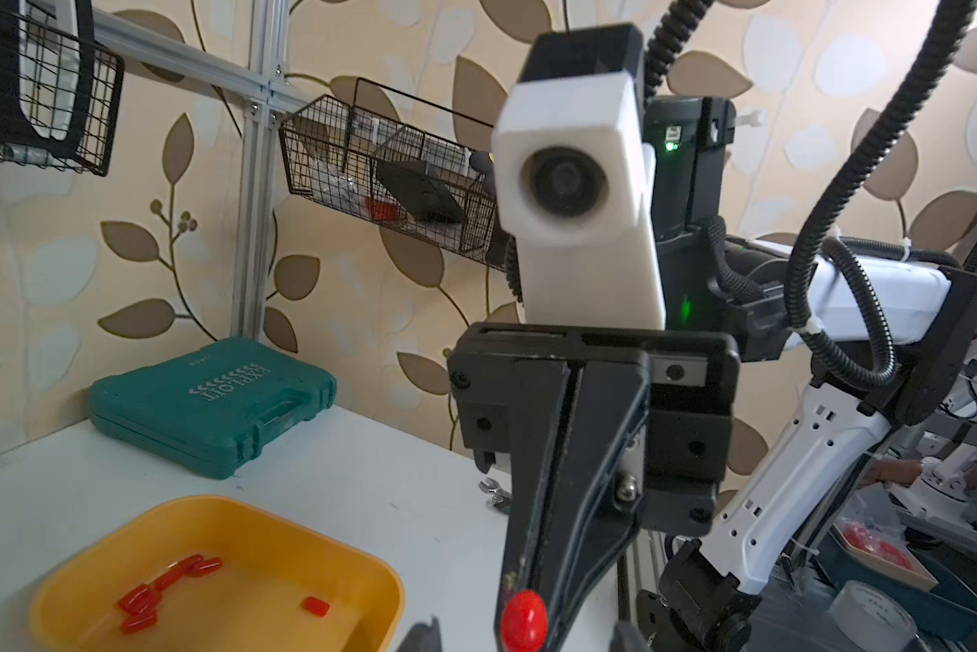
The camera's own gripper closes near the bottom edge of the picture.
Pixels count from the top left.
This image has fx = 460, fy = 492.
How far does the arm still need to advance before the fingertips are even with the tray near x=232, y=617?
About 217 mm.

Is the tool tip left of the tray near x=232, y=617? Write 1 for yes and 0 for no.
0

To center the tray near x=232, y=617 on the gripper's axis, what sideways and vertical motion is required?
262 mm left, 270 mm down.

